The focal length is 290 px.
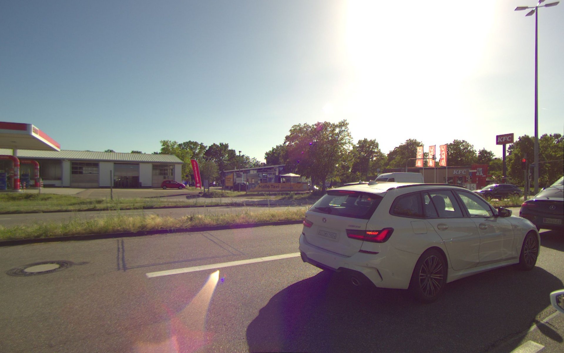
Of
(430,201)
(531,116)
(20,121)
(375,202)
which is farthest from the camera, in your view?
(20,121)

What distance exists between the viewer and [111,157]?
161ft

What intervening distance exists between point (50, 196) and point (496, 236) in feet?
96.9

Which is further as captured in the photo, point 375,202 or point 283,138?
point 283,138

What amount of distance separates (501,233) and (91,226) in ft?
28.6

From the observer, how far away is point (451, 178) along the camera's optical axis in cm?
7337

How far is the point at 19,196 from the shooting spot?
22763 mm

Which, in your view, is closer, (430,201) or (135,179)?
(430,201)

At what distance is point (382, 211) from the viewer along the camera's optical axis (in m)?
3.50

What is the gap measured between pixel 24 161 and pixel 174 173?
70.3 feet

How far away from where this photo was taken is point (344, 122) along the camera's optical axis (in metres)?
33.3

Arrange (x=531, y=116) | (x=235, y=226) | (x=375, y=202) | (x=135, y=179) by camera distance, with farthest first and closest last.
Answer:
(x=135, y=179) → (x=531, y=116) → (x=235, y=226) → (x=375, y=202)

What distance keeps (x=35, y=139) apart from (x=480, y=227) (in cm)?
4128

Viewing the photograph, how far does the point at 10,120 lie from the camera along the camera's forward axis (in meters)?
25.4

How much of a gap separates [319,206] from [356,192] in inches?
20.9

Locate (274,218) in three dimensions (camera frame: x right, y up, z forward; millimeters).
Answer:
(-340, -1301, 9852)

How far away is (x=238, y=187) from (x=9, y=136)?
22.8m

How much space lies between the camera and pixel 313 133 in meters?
32.3

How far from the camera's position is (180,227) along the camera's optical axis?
8119mm

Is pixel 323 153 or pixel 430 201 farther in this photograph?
pixel 323 153

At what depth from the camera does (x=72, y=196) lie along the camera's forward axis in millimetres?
24671

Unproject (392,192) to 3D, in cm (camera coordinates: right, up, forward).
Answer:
(139, -17, 372)

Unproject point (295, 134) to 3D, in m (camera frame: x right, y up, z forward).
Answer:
(1.30, 4.68, 32.09)
